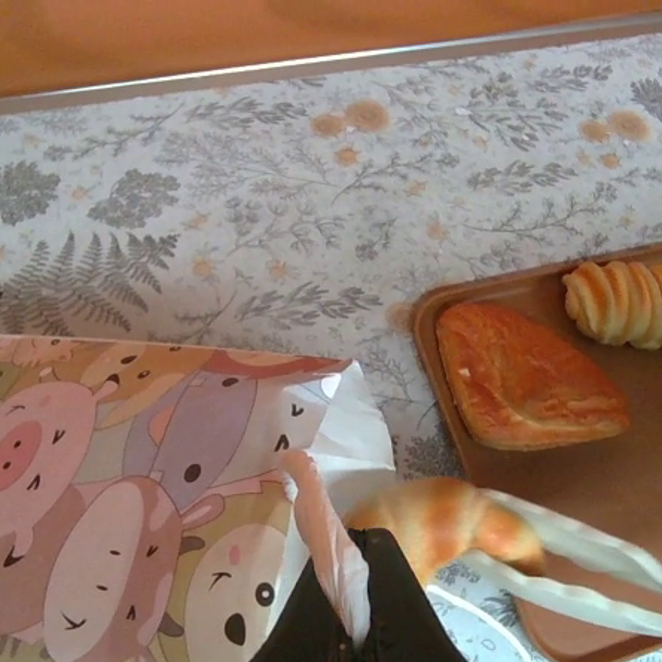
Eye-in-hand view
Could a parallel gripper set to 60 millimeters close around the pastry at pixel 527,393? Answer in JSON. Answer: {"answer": false}
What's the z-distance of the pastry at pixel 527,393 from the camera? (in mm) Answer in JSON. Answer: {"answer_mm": 381}
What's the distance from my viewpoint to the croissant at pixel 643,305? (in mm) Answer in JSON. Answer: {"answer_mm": 421}
